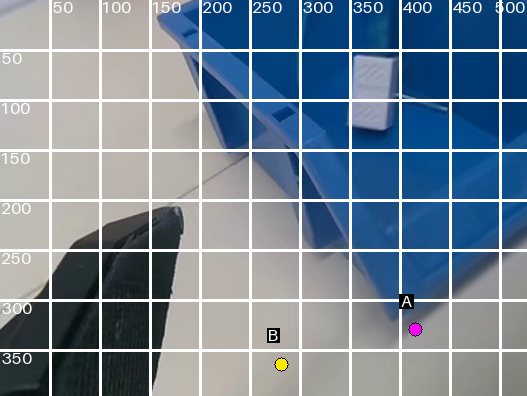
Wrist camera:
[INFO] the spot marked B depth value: 0.20 metres
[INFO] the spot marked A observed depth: 0.19 metres
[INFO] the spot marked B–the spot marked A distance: 0.05 metres
